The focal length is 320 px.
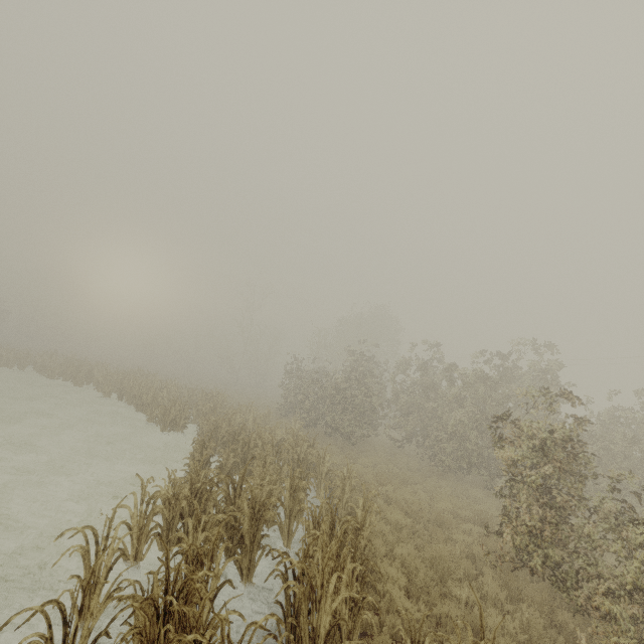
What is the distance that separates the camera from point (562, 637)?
580 cm

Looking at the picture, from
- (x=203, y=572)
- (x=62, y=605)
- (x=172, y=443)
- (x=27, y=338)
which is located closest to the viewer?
(x=62, y=605)

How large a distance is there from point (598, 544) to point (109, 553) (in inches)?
331

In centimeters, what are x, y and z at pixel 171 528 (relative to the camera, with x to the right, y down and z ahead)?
(-312, 429, 668)

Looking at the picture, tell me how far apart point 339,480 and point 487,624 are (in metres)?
4.55

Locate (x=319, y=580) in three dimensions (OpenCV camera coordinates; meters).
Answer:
(-0.03, 3.48, 4.34)

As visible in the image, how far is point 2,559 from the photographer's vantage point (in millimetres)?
6281

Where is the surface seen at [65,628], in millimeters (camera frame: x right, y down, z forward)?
(-2619, 3133, 3293)

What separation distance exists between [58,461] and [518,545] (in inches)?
561

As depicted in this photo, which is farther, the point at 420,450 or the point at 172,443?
the point at 420,450

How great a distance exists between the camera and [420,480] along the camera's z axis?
1400 cm

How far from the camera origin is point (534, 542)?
21.6 feet

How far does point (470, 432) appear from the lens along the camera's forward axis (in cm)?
1406

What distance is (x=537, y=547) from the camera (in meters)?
7.33

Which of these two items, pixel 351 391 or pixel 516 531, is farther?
pixel 351 391

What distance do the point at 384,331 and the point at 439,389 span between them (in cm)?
2223

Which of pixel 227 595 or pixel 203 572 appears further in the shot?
pixel 227 595

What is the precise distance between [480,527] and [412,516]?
2346mm

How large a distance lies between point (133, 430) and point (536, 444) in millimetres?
17613

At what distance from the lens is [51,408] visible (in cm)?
1841

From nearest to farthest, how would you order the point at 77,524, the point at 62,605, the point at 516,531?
the point at 62,605 → the point at 516,531 → the point at 77,524

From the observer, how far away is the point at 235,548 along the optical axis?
20.2 ft
